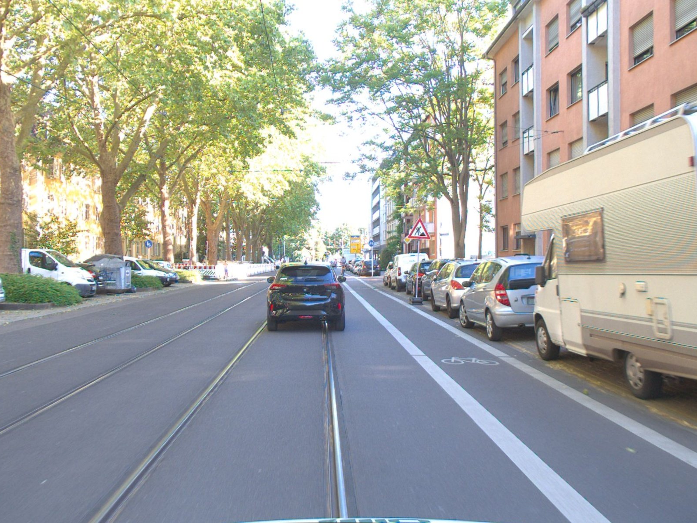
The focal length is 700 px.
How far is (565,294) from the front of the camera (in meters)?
10.2

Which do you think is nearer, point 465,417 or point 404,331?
point 465,417

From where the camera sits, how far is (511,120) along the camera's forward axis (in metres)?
39.4

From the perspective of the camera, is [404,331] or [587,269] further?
[404,331]

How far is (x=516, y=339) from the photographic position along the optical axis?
1390 centimetres

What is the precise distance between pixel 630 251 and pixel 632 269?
218 mm

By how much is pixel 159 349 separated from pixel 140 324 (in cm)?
518

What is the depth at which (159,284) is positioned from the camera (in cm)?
3798

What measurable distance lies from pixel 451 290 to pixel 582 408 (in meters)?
11.7

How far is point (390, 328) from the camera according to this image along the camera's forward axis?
15727 mm

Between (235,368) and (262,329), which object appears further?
(262,329)

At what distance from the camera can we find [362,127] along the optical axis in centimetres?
4694

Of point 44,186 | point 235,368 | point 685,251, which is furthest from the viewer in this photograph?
point 44,186

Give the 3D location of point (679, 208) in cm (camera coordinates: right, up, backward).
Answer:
(327, 49, -700)

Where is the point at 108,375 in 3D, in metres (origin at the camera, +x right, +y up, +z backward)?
(-3.26, -1.48, -9.50)

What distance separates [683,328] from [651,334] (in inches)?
27.8

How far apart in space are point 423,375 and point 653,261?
3282 millimetres

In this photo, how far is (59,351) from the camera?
12.1 m

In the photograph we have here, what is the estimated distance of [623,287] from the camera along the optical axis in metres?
8.30

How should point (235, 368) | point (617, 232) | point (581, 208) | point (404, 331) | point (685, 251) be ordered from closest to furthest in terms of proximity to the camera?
point (685, 251) → point (617, 232) → point (581, 208) → point (235, 368) → point (404, 331)

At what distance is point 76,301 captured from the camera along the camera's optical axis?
81.6 feet

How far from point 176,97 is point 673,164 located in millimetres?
22060

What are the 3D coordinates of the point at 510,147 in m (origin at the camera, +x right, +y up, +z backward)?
(9.14, 6.15, -39.76)
